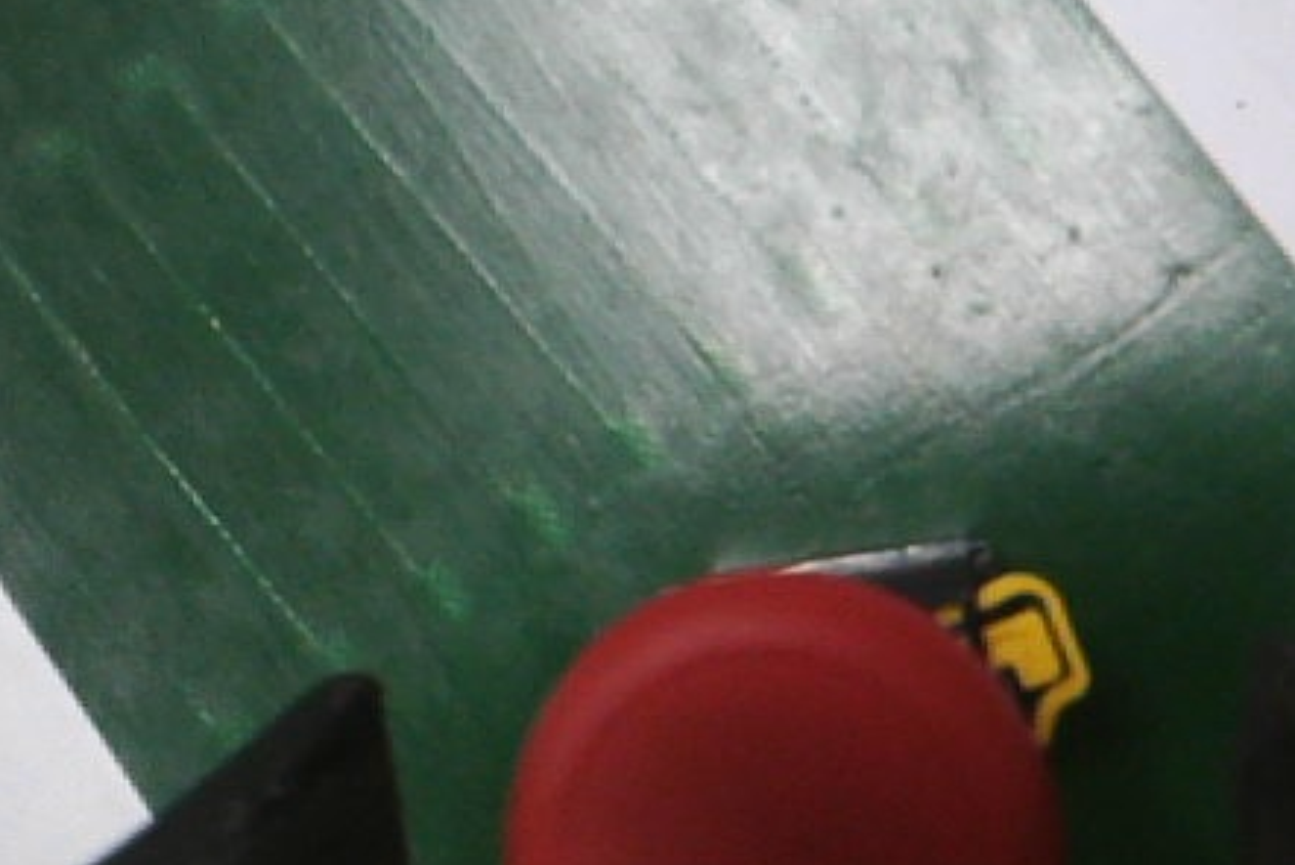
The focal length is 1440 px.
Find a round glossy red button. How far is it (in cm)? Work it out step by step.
Location: (786, 834)
Opposite edges: (505, 828), (1059, 828)
Size in pixels = 1059 - 505 = 554 px
Physical size ≈ 4.7 cm
Distance = focal length * physical size / size in pixels = 1440 * 4.7 / 554 = 12.2 cm
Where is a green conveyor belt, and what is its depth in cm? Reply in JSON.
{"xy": [464, 236], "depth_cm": 17.6}
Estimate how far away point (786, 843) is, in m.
0.117
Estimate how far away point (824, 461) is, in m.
0.171
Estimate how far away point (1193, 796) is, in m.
0.165
